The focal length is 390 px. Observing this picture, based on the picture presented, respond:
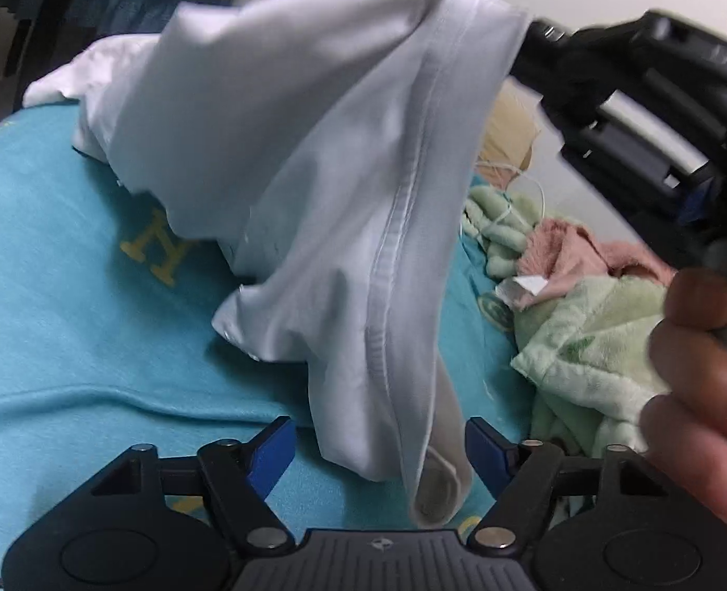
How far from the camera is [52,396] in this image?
13.1 centimetres

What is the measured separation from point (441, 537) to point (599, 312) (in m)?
0.450

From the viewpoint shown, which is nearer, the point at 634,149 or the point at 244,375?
the point at 634,149

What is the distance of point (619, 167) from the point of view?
5.18 inches

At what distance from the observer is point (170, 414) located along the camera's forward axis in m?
0.172

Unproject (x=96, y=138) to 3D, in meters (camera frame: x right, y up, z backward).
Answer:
(-0.194, 0.119, -0.218)

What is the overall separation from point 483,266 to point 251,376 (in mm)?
539

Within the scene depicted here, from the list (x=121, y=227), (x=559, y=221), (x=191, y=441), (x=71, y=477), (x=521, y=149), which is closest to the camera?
(x=71, y=477)

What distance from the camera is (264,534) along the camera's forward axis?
2.26 inches

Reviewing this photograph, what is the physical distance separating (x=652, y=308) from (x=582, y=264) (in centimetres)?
17.0

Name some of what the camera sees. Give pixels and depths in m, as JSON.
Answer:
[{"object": "teal bedsheet", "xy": [55, 291], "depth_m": 0.159}]

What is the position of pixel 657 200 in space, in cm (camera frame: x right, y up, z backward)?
(12.0, 4.3, -12.5)

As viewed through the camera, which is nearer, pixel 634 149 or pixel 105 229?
pixel 634 149

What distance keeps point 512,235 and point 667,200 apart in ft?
1.810

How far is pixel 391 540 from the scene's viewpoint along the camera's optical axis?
5.6 centimetres

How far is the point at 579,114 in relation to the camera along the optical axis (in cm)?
12.8

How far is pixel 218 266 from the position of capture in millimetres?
252

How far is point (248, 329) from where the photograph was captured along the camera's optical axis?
7.43 inches
